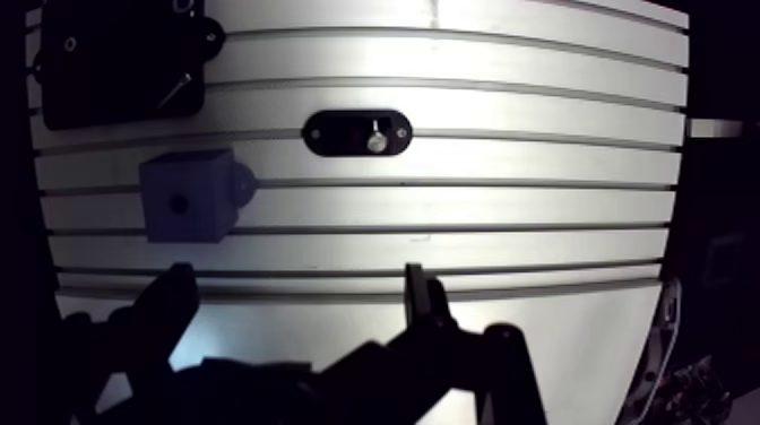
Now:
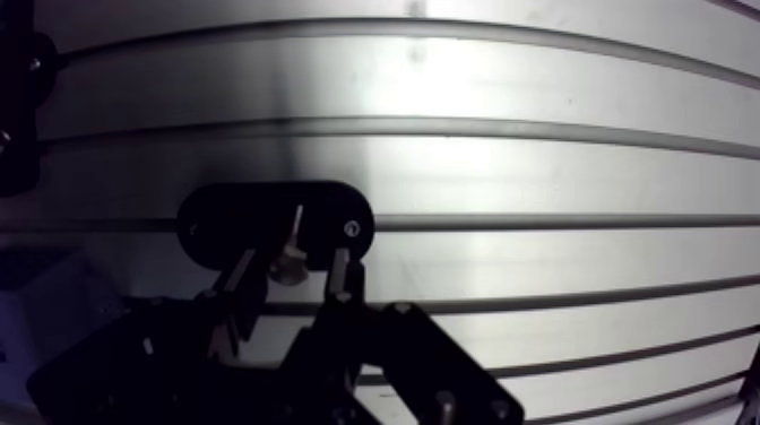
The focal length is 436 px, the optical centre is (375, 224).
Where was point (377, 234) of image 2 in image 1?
[414, 138]
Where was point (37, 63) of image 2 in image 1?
[213, 36]
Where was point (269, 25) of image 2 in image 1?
[358, 28]
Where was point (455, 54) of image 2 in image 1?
[453, 47]
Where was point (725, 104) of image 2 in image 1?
[614, 73]
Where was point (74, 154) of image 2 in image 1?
[231, 92]
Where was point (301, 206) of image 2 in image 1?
[375, 120]
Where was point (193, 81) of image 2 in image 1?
[316, 55]
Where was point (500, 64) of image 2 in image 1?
[476, 52]
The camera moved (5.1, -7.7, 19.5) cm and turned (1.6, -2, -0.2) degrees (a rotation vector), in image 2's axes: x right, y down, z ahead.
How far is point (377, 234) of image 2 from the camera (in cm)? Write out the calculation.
In image 1: (414, 138)
Lens distortion: small
With the camera's turn undone = (414, 138) rotated by (-1.6, 2, 0.2) degrees = (429, 150)
Disparity in y = 150 − 234 = -84 px
Pixels from centre = 150 − 224 = -74 px
Depth = (focal length × move down − pixels from centre × move ahead) ÷ disparity = (436 × (-7.7) − (-74) × 19.5) ÷ (-84) = (-3357.2 − (-1443)) ÷ (-84) = -1914.2 ÷ (-84) = 22.8 cm
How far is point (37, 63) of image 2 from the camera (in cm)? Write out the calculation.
In image 1: (213, 36)
Lens distortion: too large to triangulate
Depth by eye ≈ 18.1 cm
